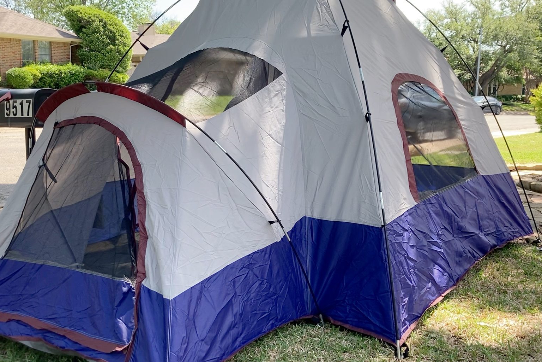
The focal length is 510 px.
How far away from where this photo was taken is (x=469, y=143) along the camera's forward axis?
173 inches

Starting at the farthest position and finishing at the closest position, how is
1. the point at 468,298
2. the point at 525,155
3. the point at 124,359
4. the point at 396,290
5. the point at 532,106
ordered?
the point at 532,106, the point at 525,155, the point at 468,298, the point at 396,290, the point at 124,359

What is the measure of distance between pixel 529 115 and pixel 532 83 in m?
14.7

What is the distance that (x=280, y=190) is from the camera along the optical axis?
3245mm

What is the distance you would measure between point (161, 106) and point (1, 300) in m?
1.52

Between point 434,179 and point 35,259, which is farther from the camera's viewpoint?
point 434,179

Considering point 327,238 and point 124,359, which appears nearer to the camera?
point 124,359

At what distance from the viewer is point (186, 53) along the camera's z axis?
12.5 feet

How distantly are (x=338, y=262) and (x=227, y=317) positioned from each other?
2.83ft

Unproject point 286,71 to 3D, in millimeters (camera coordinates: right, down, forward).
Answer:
(105, -745, 3503)

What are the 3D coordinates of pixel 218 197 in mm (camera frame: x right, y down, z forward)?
(-298, 96, 2933)

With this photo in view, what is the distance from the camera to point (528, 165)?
8567 mm

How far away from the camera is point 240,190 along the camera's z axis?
9.91ft

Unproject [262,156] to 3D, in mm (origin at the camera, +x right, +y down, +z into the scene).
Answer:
(-56, -155, 3202)

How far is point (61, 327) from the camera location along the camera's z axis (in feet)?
9.21

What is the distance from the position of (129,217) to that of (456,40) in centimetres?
3482

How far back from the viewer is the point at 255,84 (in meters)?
3.36

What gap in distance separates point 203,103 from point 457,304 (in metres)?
2.25

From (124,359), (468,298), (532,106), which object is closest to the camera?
(124,359)

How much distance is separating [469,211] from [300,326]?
5.79ft

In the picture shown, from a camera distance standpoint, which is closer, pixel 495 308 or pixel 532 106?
pixel 495 308

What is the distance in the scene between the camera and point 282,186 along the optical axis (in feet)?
10.7

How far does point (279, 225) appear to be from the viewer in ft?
10.3
